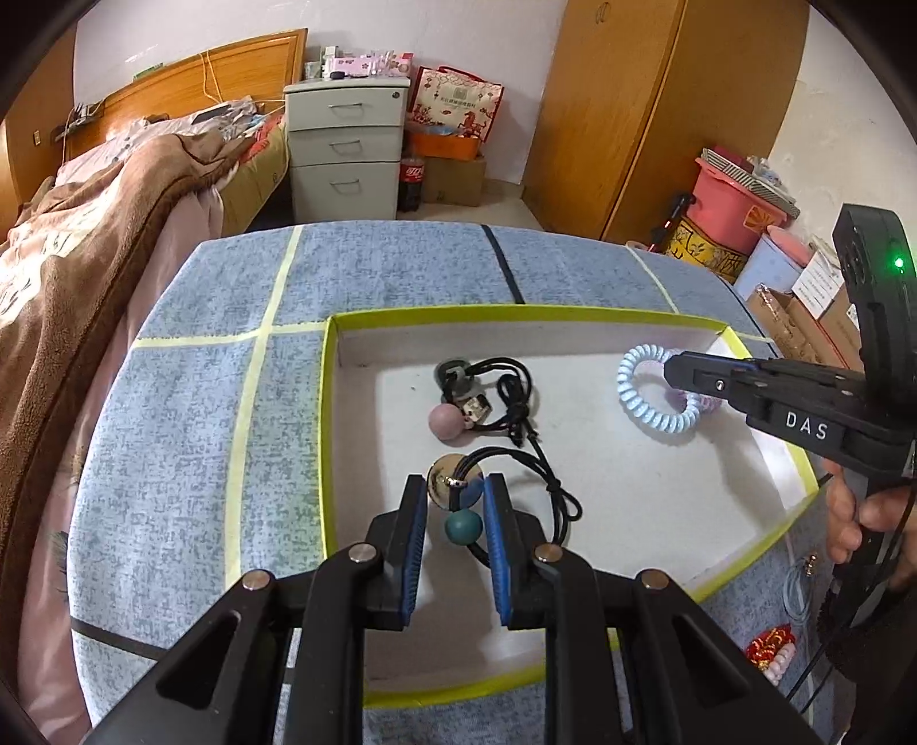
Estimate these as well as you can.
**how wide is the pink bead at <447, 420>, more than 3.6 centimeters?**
no

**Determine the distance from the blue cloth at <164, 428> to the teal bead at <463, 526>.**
roughly 150 millimeters

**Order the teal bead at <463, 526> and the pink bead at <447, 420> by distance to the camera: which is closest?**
the teal bead

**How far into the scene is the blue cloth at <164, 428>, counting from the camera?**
roughly 131 millimeters

